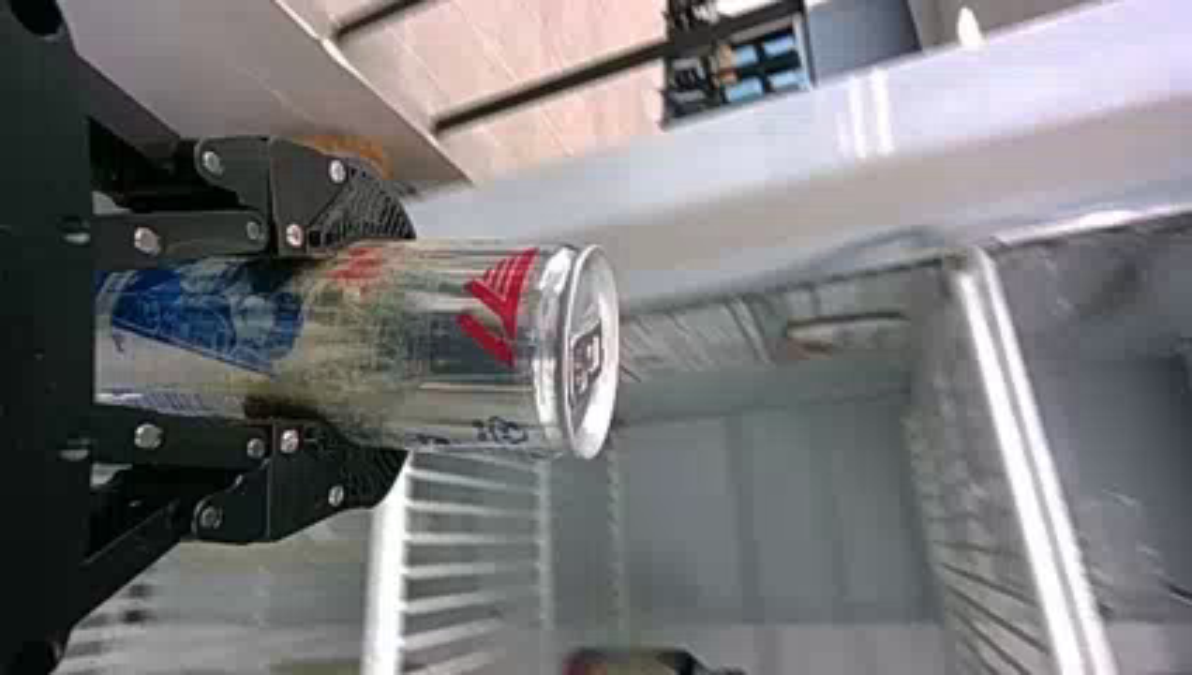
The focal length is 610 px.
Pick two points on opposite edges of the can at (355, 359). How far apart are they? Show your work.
Actual size: about 4.6 cm
Opposite edges: (352, 440), (360, 244)
Size in the image = sqrt((360 - 352)^2 + (440 - 244)^2) = 196 px
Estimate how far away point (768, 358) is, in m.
0.431
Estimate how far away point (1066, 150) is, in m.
0.216
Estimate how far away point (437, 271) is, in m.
0.137
